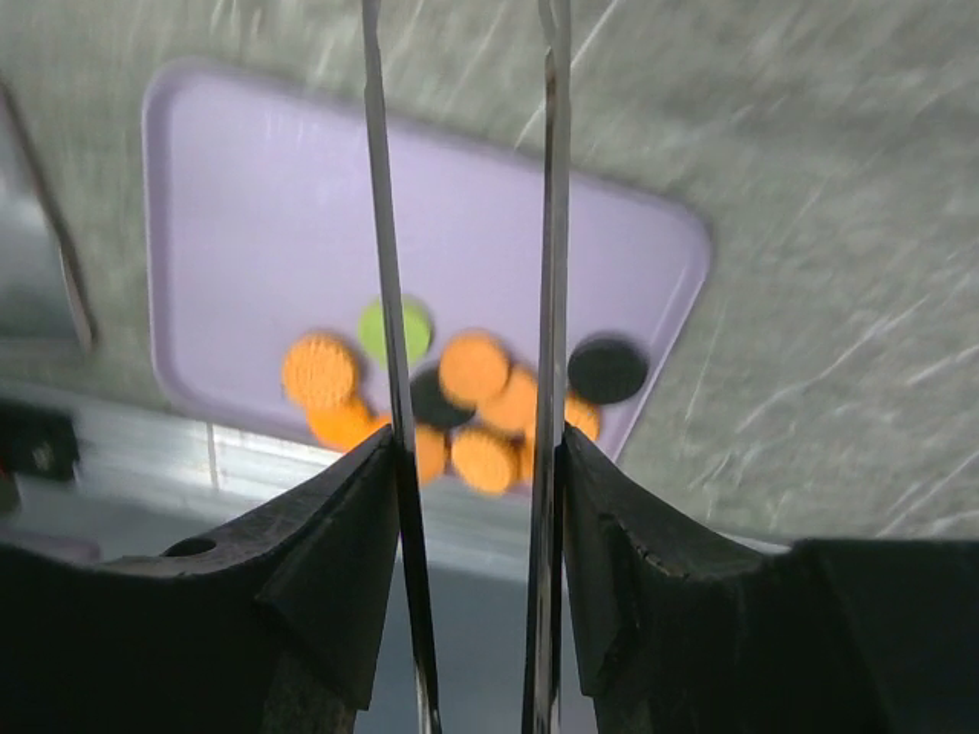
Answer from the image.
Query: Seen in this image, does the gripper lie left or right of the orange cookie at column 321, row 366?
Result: Right.
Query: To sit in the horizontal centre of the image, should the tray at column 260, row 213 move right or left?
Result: Right.
